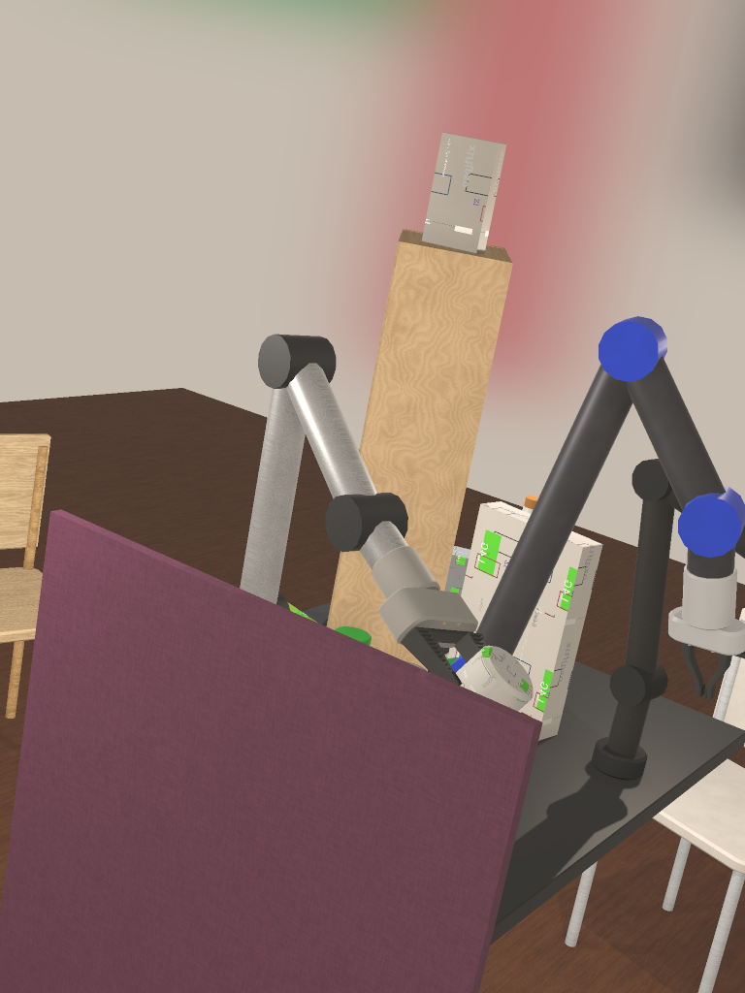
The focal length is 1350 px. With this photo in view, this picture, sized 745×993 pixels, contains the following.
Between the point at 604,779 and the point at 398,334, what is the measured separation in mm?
751

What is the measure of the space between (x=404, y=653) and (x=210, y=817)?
1.767ft

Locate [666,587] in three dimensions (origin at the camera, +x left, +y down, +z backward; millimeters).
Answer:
(-1379, 425, -6328)

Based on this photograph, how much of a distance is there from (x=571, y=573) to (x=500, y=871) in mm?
626

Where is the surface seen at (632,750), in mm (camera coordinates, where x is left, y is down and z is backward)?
(-398, 388, -2064)

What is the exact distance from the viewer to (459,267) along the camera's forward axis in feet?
6.778

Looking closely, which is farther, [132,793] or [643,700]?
[643,700]

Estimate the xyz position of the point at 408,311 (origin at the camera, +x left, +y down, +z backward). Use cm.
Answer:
(-5.6, -28.6, -208.8)

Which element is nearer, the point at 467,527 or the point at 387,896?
the point at 387,896

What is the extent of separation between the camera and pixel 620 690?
2.040 m

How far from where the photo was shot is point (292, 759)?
1705mm

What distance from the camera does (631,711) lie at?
204.5cm

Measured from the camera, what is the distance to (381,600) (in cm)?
221.3

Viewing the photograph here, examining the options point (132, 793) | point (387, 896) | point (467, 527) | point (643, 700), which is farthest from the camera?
point (467, 527)

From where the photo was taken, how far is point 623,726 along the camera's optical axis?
80.86 inches

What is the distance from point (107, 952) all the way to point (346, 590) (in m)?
0.663

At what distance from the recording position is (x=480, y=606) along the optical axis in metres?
2.199

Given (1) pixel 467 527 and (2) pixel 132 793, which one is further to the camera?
(1) pixel 467 527

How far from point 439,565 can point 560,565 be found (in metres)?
0.212

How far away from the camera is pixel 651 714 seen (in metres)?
2.329

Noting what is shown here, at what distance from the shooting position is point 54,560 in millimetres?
1913

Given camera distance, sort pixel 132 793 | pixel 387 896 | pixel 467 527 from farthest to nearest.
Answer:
1. pixel 467 527
2. pixel 132 793
3. pixel 387 896

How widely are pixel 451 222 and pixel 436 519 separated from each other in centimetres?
47.0
